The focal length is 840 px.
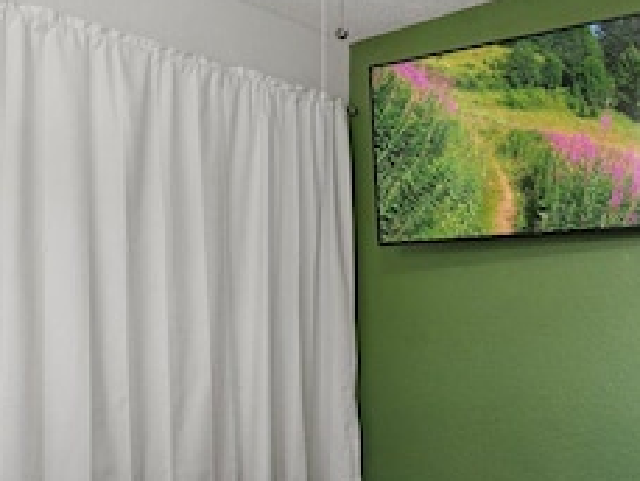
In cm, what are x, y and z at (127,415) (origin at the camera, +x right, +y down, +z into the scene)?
(-61, 57, 276)

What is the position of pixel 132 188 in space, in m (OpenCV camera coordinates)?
(-0.61, -0.16, 2.96)

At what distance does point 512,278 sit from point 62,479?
1.71m

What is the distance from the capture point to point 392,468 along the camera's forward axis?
11.4 ft

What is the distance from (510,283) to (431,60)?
0.89 metres

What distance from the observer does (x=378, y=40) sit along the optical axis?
12.2 feet

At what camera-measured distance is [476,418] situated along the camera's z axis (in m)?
3.19

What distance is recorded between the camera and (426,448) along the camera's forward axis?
3351mm

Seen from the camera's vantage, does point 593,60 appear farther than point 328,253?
No

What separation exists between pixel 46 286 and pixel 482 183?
1524 mm

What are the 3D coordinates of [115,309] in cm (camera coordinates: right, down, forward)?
(-64, 23, 279)

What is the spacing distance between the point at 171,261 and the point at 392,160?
965mm

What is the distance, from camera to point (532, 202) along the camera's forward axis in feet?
9.66

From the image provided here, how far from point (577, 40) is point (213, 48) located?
4.43ft

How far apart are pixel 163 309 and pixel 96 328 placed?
0.75ft

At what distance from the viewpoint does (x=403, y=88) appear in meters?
3.33

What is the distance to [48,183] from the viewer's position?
2.73 meters

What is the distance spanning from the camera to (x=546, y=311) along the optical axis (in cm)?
301

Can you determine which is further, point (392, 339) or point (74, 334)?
point (392, 339)

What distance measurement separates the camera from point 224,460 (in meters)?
3.05
